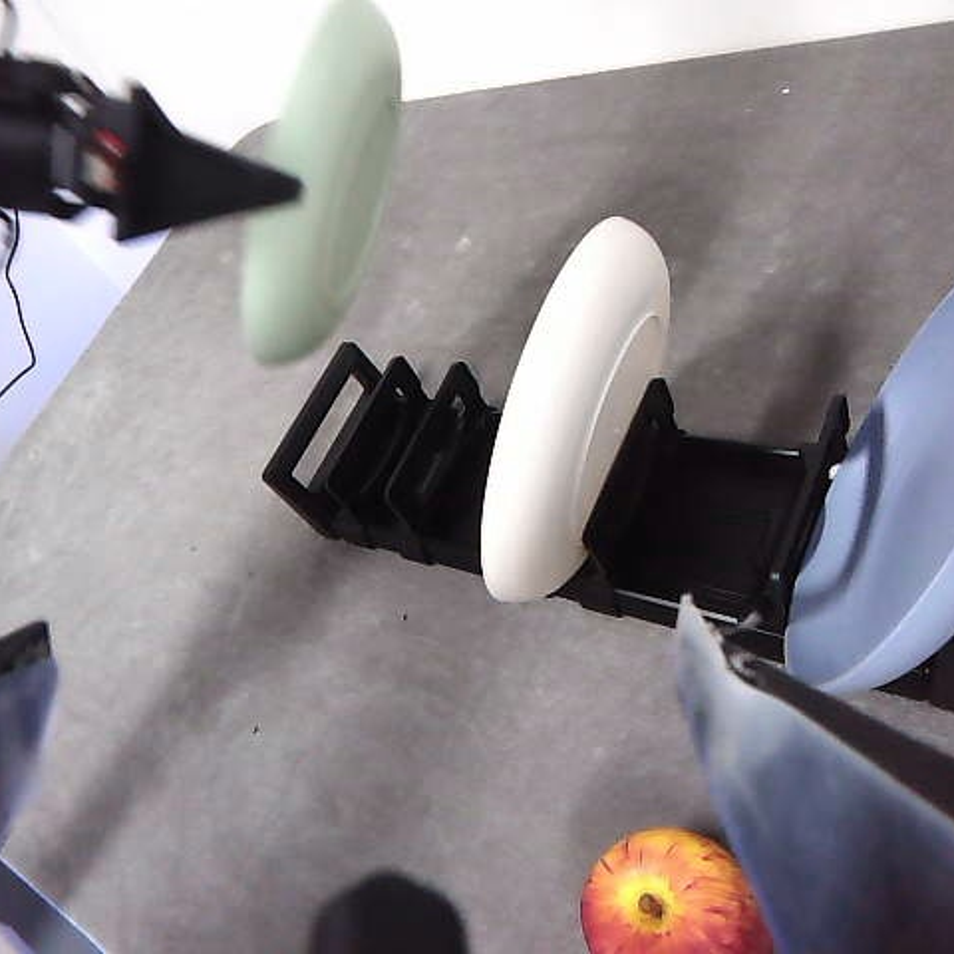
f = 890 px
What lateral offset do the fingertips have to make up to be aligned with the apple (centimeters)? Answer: Just about 11.5 cm to the right.
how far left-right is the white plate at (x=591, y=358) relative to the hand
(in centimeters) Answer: Looks like 9.1 cm to the right.
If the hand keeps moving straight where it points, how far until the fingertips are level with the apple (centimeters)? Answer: Roughly 15.4 cm.
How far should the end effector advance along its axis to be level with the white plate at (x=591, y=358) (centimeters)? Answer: 25.2 cm more.
